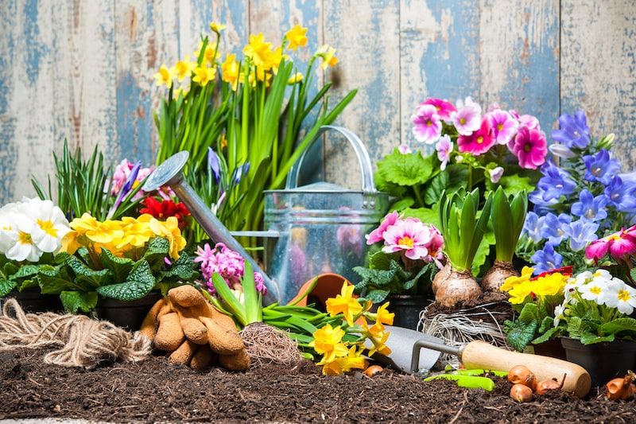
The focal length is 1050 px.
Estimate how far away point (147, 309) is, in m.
1.185
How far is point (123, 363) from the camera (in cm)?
108.9
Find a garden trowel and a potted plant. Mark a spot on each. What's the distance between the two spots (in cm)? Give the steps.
Garden trowel: at (478, 357), depth ≈ 104.4 cm
Potted plant: at (118, 266), depth ≈ 115.1 cm
Offset across the image ≈ 39.0 cm
Depth offset = 115.1 - 104.4 = 10.7 cm
Total distance = √(offset across the image² + depth offset²) = √(39.0² + 10.7²) = 40.4 cm
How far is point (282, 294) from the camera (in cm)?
132.5
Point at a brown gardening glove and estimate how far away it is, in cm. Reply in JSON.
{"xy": [195, 332], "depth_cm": 108.2}
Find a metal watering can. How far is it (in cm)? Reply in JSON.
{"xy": [294, 221], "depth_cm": 131.5}
